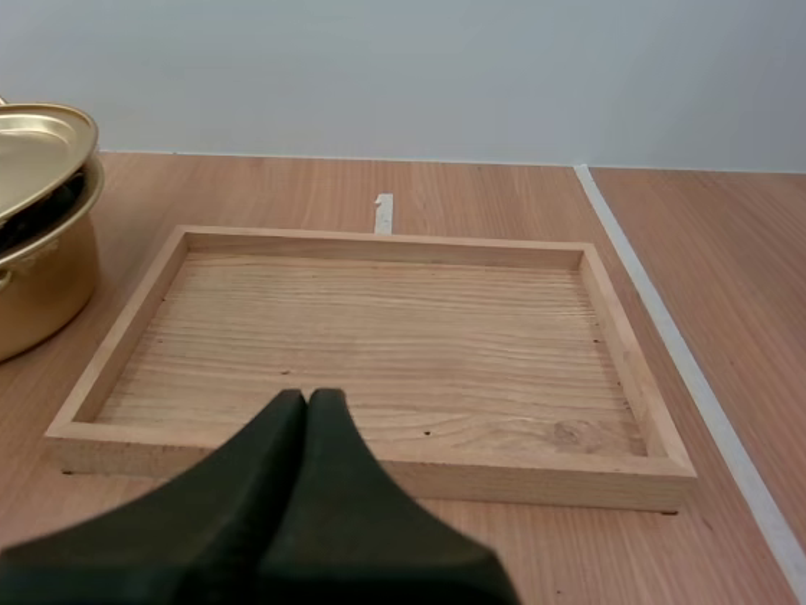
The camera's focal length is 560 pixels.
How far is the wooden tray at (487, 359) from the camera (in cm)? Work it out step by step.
True span ≈ 25.8 cm
Edges: (100, 348), (652, 379)
Span in the image = √((652 - 100)² + (379 - 348)²) = 553 px
Depth = focal length · true span / span in the image = 560 · 25.8 / 553 = 26.1 cm
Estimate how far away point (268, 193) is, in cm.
43.2
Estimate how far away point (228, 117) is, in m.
0.47
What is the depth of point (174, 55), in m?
0.44
